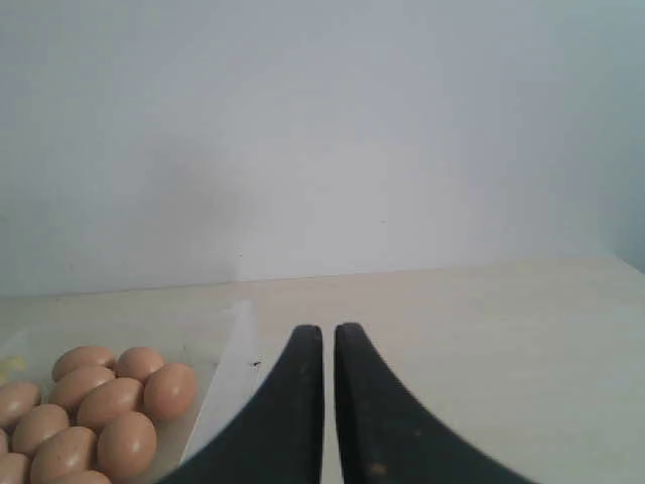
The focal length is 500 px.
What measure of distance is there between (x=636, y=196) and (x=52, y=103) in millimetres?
768

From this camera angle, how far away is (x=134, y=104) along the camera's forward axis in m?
0.637

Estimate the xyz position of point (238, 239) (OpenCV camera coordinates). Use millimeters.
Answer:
(-116, 24, 701)

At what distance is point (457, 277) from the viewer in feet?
2.240

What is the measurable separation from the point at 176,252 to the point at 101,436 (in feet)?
1.152

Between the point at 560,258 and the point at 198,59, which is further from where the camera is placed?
the point at 560,258

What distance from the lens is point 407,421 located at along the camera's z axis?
7.6 centimetres

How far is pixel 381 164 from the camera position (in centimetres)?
65.7

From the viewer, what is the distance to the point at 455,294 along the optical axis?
0.637 meters

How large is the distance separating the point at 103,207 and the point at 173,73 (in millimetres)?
213

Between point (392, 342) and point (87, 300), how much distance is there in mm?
437

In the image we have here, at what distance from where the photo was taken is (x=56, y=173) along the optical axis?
0.673 metres

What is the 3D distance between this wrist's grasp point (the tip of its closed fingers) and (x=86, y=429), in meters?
0.343

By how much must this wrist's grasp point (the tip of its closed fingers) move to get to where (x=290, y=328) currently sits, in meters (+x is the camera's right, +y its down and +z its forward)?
(-0.037, 0.093, 0.472)

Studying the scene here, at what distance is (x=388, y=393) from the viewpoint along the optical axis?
0.084 m

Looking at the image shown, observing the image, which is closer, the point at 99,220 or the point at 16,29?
the point at 16,29

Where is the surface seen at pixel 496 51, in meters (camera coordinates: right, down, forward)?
(0.212, -0.206, 0.605)

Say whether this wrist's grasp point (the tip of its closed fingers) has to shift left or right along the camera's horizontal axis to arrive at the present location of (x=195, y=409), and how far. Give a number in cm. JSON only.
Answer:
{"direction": "left", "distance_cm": 11.6}

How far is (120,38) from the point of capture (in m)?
0.608

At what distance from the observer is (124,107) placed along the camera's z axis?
2.094 feet

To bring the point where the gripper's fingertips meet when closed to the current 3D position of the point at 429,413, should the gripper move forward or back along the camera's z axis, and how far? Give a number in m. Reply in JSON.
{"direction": "back", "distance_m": 0.041}

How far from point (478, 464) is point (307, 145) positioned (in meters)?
0.602

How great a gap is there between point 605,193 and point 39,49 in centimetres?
74.3

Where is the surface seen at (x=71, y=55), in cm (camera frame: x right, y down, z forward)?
(-30.7, -20.5, 61.7)
